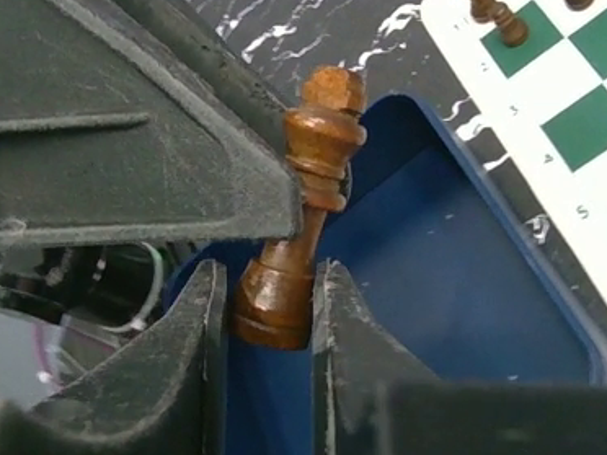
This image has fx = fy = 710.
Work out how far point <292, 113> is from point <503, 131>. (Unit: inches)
Around 10.4 inches, point to point.
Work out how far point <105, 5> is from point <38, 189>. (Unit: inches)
Around 1.5 inches, point to point.
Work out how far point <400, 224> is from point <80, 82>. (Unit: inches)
Around 11.0 inches, point to point.
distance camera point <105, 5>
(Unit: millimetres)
132 millimetres or so.
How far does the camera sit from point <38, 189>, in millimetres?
Looks like 140 millimetres.
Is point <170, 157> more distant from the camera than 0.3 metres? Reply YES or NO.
NO
